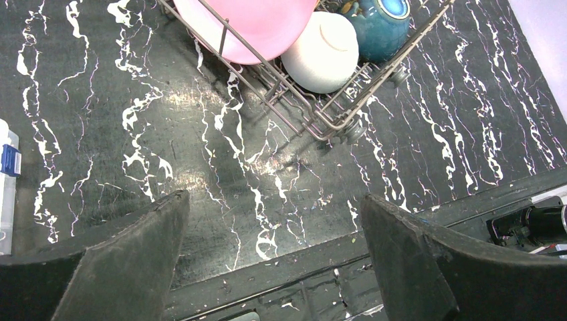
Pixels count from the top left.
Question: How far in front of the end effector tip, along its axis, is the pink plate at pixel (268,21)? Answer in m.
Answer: ~0.272 meters.

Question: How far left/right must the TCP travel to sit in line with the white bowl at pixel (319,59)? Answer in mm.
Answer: Right by 57 millimeters.

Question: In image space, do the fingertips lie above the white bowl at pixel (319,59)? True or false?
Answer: False.

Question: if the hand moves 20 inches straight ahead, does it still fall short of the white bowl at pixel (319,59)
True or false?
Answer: False.

